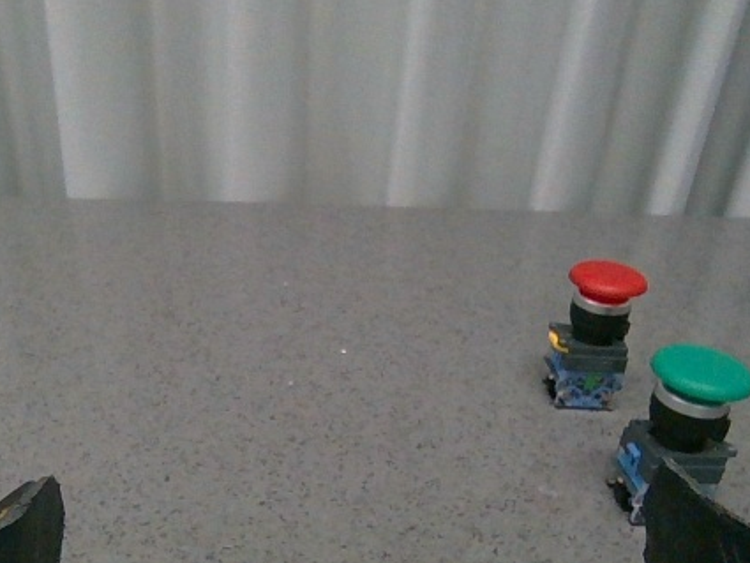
Grasp planning: width of the red button at (x=607, y=283)? -> 35 mm
Which is nearer to us in this shot, the red button at (x=607, y=283) or the green button at (x=701, y=376)? -> The green button
